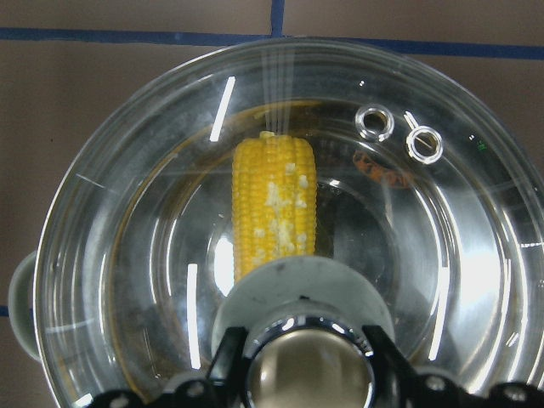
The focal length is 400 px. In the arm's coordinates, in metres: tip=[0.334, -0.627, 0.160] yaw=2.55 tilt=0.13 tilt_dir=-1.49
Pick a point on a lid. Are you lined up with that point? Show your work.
Lid: pixel (429, 191)
Going straight down, the gripper lands at: (302, 346)
Gap right in the picture ≈ 0.076 m
Gap up in the picture ≈ 0.063 m
Picture right, in the arm's axes = (cos(yaw), sin(yaw)) = (cos(2.55), sin(2.55)) = (-0.830, 0.558)
Picture up, in the arm's axes = (-sin(yaw), cos(yaw)) = (-0.558, -0.830)
Move = gap right × picture right + gap up × picture up = 0.076 × (-0.830, 0.558) + 0.063 × (-0.558, -0.830) = (-0.098, -0.010) m
New position = tip + move = (0.334, -0.627) + (-0.098, -0.010) = (0.236, -0.637) m
Length of the move = √((-0.098)² + (-0.010)²) = 0.099 m
Lined up (within 0.02 m)? 0.099 ≥ 0.02, so no
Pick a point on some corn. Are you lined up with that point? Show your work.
Corn: pixel (274, 183)
Going straight down, the gripper lands at: (302, 346)
Gap right in the picture ≈ -0.015 m
Gap up in the picture ≈ 0.069 m
Picture right, in the arm's axes = (cos(yaw), sin(yaw)) = (cos(2.55), sin(2.55)) = (-0.830, 0.558)
Picture up, in the arm's axes = (-sin(yaw), cos(yaw)) = (-0.558, -0.830)
Move = gap right × picture right + gap up × picture up = -0.015 × (-0.830, 0.558) + 0.069 × (-0.558, -0.830) = (-0.026, -0.066) m
New position = tip + move = (0.334, -0.627) + (-0.026, -0.066) = (0.308, -0.693) m
Length of the move = √((-0.026)² + (-0.066)²) = 0.071 m
Lined up (within 0.02 m)? 0.071 ≥ 0.02, so no
